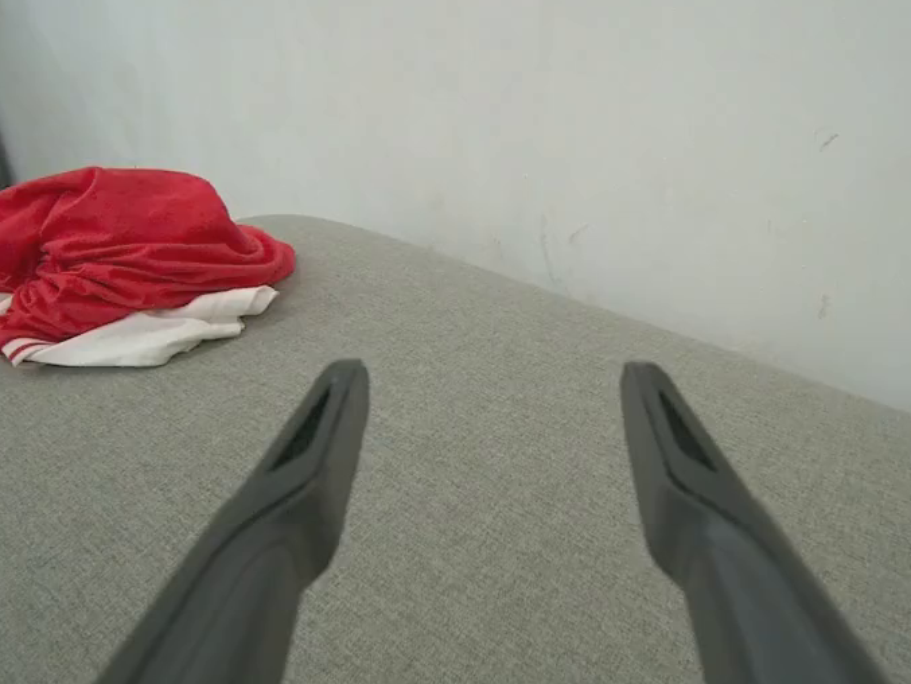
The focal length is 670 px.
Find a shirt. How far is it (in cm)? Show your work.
Location: (97, 257)
Edge pixels: (112, 366), (117, 168)
Size in pixels = √((117 - 112)² + (366 - 168)²) = 198 px
True size ≈ 12.6 cm
Distance from the camera = focal length · true size / size in pixels = 670 · 12.6 / 198 = 42.6 cm
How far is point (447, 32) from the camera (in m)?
0.643
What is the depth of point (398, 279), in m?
0.521
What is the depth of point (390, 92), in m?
0.717
